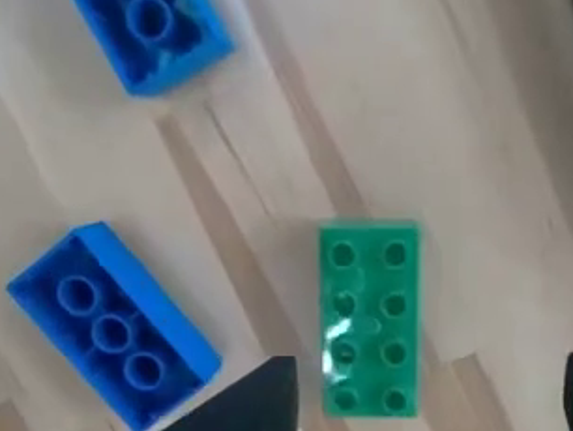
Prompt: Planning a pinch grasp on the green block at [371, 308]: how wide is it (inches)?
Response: The green block at [371, 308]: about 1.2 in.

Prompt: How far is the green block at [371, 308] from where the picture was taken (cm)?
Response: Depth: 19.3 cm.

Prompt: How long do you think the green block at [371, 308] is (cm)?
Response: around 6.4 cm

